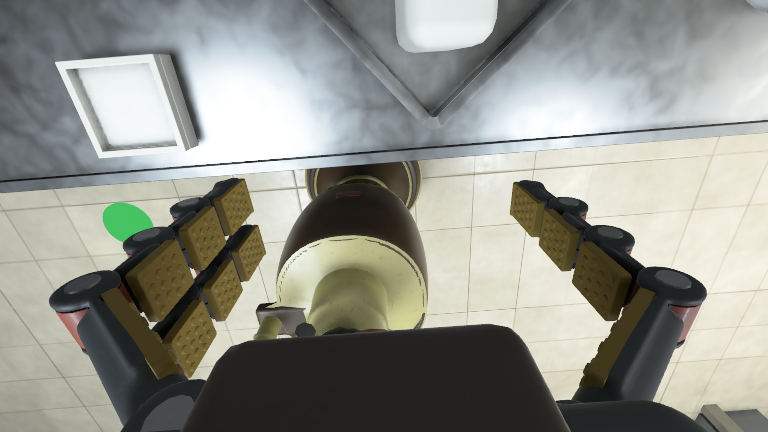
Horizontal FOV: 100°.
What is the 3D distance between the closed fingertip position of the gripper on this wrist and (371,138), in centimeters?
53.1

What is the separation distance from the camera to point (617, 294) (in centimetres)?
9.6

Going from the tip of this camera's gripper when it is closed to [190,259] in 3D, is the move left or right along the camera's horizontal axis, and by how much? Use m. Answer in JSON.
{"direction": "left", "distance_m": 0.071}

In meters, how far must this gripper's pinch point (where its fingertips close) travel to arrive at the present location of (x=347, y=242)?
0.503

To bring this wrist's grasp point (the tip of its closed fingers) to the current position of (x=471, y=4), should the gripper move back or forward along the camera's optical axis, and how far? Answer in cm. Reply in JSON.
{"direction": "forward", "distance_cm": 21.9}

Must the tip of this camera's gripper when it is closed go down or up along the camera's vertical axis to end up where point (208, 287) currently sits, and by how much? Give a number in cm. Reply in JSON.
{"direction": "down", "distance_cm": 3.2}

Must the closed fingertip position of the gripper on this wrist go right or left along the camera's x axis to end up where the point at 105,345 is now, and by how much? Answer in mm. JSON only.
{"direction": "left", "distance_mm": 61}

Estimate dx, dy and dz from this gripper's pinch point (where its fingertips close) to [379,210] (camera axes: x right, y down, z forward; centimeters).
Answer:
(-1.0, -0.8, 58.0)

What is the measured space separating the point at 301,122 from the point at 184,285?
1.957 feet

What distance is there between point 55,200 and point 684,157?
3172 millimetres

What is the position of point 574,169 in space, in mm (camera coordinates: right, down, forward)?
(963, -235, 1633)

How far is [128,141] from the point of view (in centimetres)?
63.0

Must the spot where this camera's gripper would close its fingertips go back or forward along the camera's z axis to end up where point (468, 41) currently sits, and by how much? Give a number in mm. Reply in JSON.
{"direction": "forward", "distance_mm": 247}

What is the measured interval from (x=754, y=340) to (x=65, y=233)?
14.083 ft

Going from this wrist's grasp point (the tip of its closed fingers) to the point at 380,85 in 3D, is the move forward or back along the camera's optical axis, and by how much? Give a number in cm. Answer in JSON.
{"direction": "forward", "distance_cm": 46.3}

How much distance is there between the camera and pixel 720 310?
2067mm

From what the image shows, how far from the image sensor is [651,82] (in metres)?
0.643

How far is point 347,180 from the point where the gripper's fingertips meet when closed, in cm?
101.7

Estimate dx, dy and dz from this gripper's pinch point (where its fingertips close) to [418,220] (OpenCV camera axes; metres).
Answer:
(0.186, 0.029, 1.564)

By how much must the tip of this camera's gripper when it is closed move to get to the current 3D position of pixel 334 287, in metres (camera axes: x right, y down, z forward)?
(-0.095, 0.143, 0.455)
